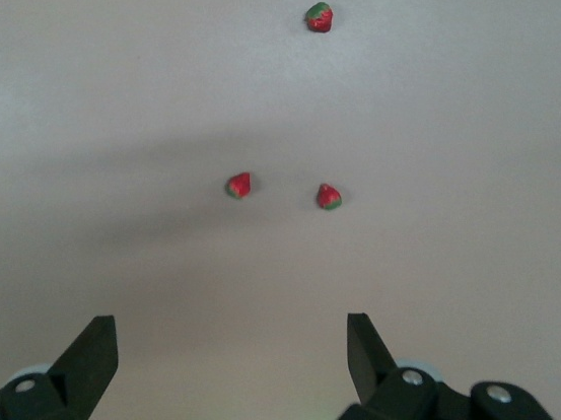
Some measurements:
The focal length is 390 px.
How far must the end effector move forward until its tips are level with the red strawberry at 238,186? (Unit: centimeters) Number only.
38.3

